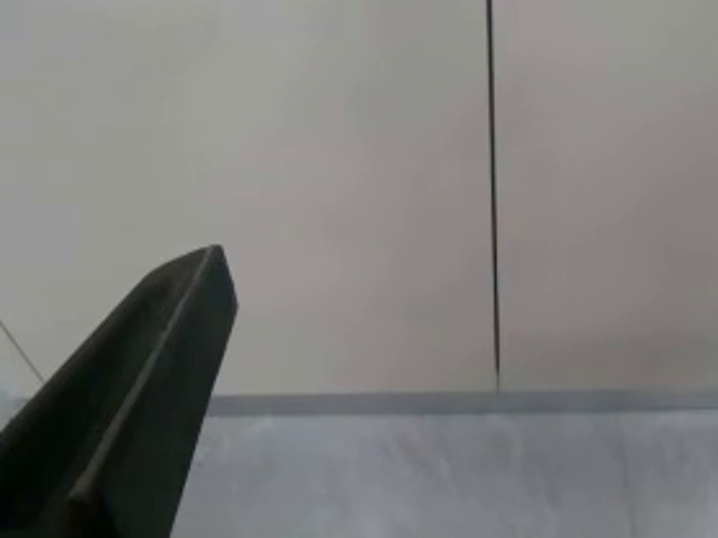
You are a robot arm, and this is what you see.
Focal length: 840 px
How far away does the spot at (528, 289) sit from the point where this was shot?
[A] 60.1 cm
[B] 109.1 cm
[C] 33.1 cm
[A]

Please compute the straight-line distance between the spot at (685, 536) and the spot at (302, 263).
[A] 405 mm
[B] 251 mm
[A]

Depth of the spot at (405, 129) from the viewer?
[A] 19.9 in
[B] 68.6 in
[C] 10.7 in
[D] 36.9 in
[A]

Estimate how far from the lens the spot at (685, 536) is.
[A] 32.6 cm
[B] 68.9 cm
[B]

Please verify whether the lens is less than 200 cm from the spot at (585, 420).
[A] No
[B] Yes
[B]

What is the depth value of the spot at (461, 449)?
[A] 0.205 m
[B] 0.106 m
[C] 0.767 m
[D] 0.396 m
[C]

